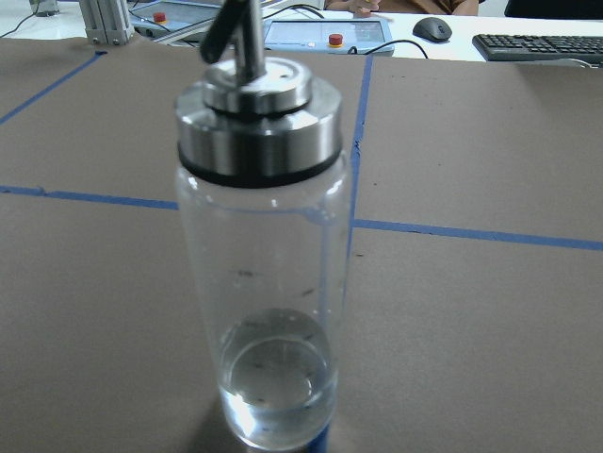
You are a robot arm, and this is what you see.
What depth would a depth sensor at the camera report for the point at (278, 305)? Reply in plain English. Approximately 15.4 cm.
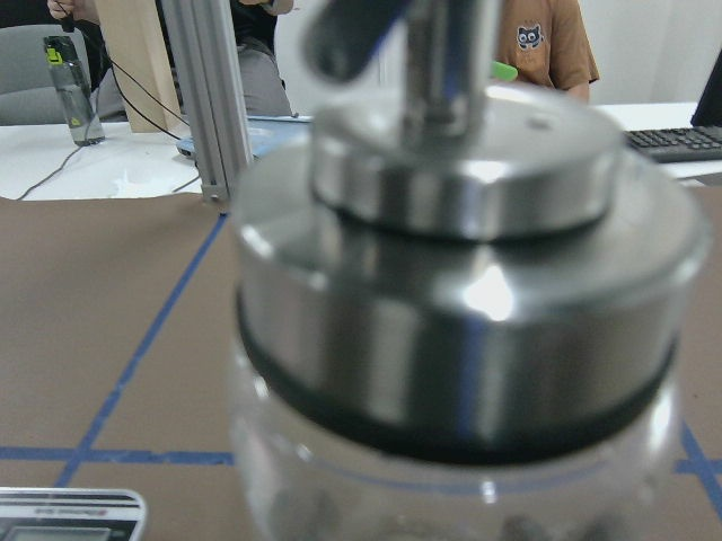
What depth would a depth sensor at the camera report for the point at (234, 173)? Reply in plain English. Approximately 62.6 cm.
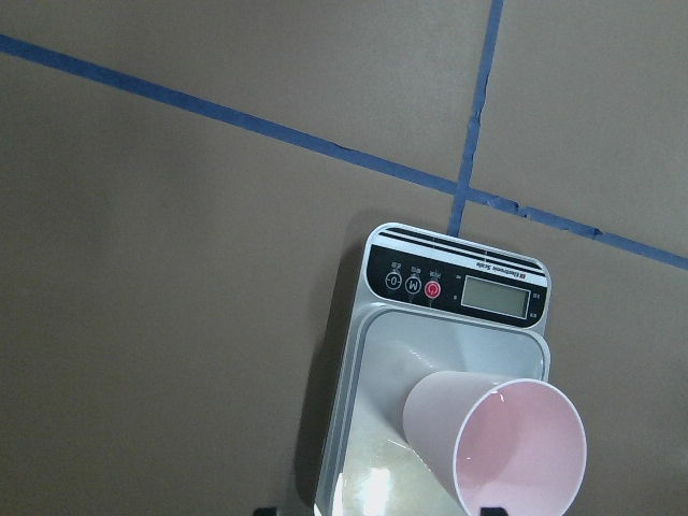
What depth would a depth sensor at the camera report for the point at (232, 463)? Reply in plain English. Approximately 32.0 cm.
